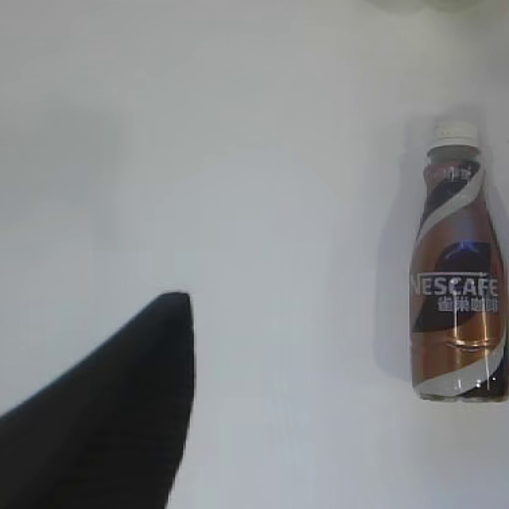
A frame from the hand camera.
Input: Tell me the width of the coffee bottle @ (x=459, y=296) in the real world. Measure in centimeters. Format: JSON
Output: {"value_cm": 5.2}
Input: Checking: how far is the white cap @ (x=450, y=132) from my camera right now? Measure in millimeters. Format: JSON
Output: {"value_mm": 407}
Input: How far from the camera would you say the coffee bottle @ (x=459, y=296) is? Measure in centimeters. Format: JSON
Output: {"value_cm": 36.8}
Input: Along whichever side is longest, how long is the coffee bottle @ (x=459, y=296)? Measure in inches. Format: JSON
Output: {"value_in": 6.4}
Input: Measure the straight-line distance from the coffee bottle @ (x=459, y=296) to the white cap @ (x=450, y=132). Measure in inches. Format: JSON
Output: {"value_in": 4.0}
